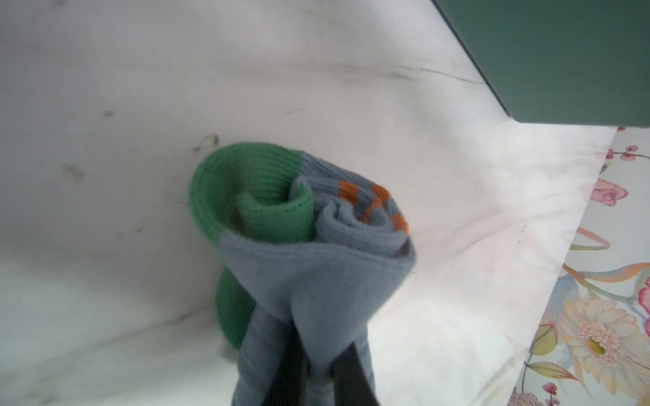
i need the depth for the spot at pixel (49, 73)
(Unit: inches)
About 2.3 inches

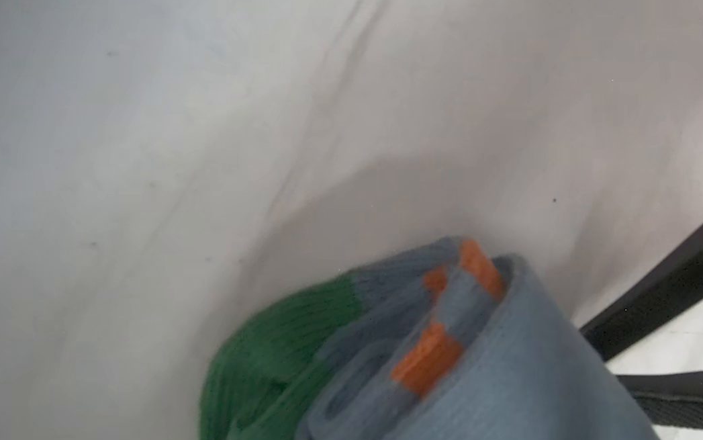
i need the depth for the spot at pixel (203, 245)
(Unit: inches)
About 4.0 inches

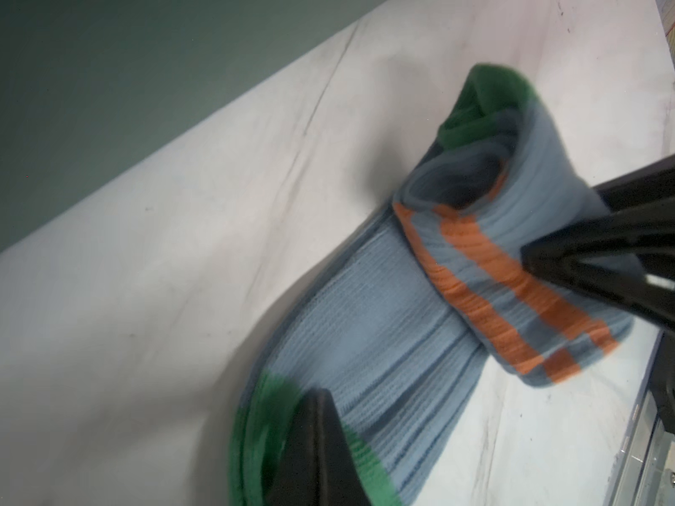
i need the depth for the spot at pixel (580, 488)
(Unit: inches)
About 7.7 inches

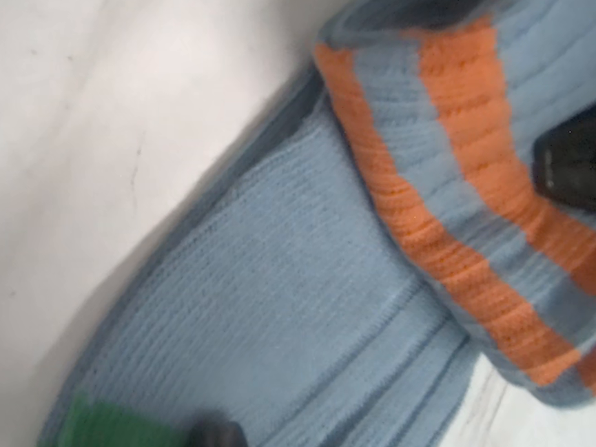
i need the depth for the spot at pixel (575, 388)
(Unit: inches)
About 4.4 inches

